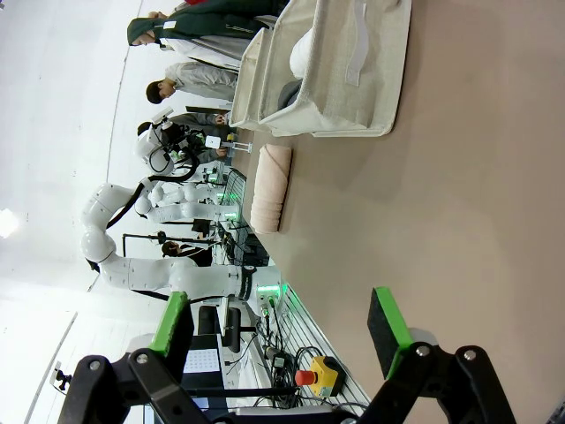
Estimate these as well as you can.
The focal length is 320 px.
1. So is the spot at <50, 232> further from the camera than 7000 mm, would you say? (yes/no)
No.
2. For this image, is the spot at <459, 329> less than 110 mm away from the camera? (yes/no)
No.
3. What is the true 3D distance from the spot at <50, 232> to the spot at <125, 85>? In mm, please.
About 2609 mm.
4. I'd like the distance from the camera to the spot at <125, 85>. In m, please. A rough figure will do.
About 4.33 m.
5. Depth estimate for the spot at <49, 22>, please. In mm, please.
About 3464 mm.
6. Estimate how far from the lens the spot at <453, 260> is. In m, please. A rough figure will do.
About 0.27 m.
